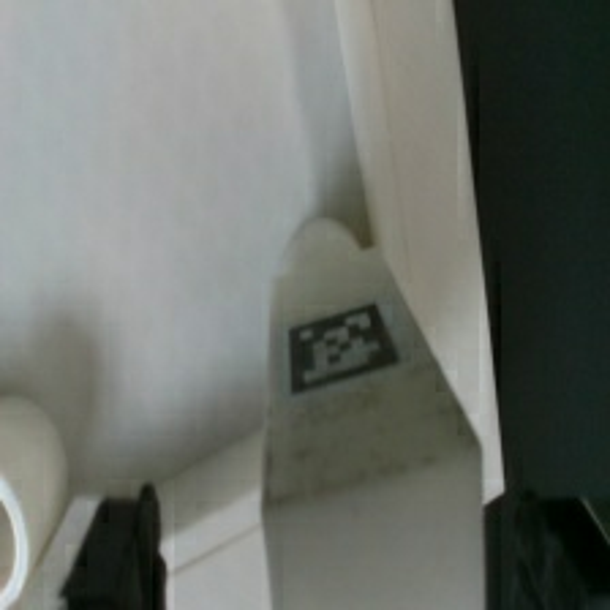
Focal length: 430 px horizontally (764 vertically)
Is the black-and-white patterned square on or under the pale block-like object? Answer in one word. On
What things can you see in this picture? A pale block-like object with a square black-and-white marker, a white rounded object with an open end, dark gripper tips, and pale and dark surfaces behind them.
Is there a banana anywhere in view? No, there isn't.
Between the point at (34, 570) and the point at (368, 450), what's the distance, in mm? Just the number. 134
distance camera the point at (368, 450)
I need it in mm. Just the number. 64
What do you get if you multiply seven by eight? Fifty-six
